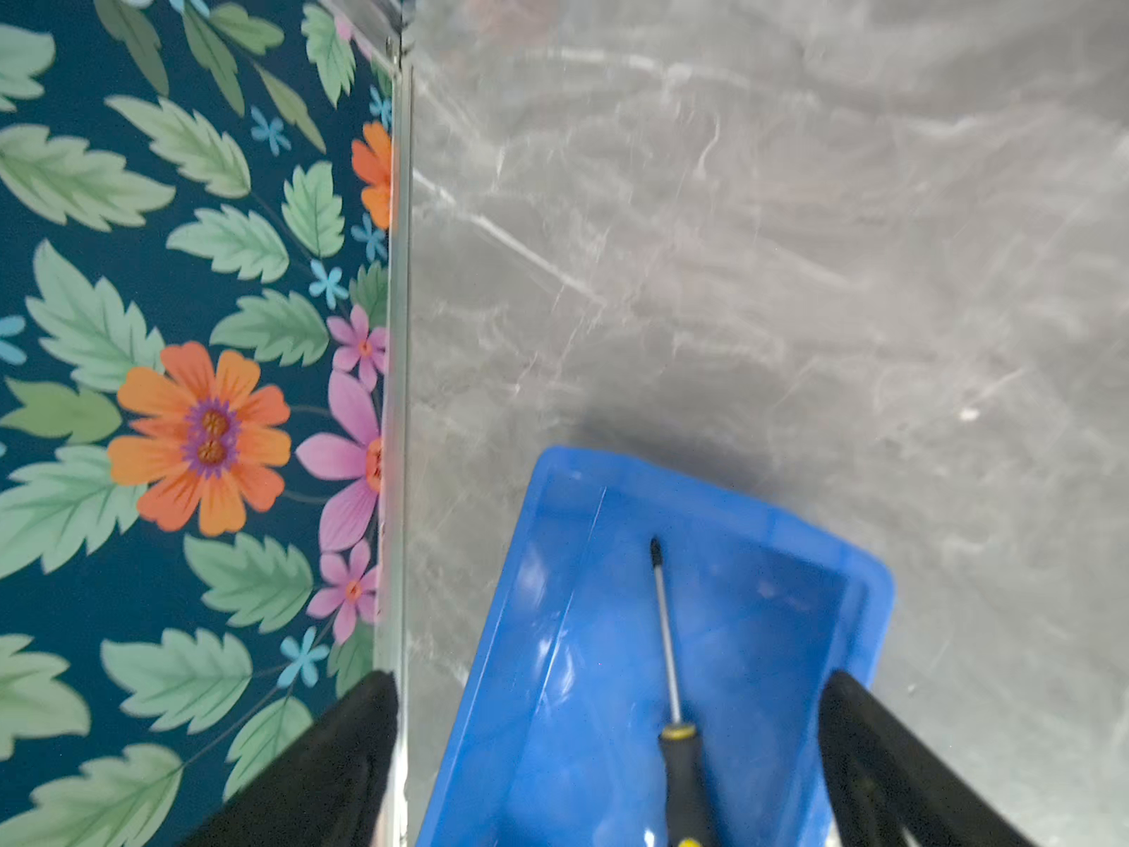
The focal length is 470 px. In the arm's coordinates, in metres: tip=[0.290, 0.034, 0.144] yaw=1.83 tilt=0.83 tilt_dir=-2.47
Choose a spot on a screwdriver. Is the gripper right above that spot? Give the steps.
Screwdriver: pixel (681, 786)
Where the gripper would land: (726, 629)
Gap right in the picture ≈ -0.023 m
Gap up in the picture ≈ -0.058 m
Picture right, in the arm's axes = (cos(yaw), sin(yaw)) = (cos(1.83), sin(1.83)) = (-0.256, 0.967)
Picture up, in the arm's axes = (-sin(yaw), cos(yaw)) = (-0.967, -0.256)
Move = gap right × picture right + gap up × picture up = -0.023 × (-0.256, 0.967) + (-0.058) × (-0.967, -0.256) = (0.062, -0.007) m
New position = tip + move = (0.290, 0.034) + (0.062, -0.007) = (0.352, 0.027) m
Distance to move = √(0.062² + (-0.007)²) = 0.062 m
Lined up (within 0.02 m)? 0.062 ≥ 0.02, so no
